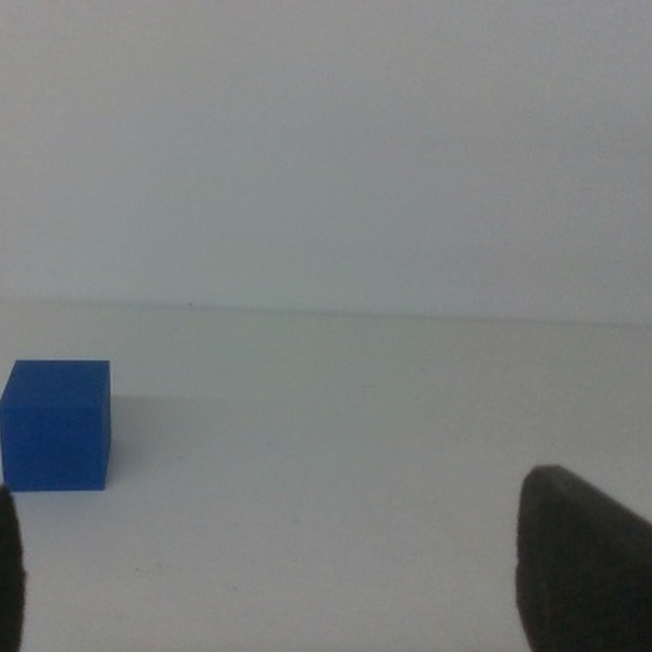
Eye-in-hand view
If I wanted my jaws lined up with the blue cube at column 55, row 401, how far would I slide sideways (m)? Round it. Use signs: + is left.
0.10

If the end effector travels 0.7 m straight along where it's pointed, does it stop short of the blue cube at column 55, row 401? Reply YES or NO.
NO

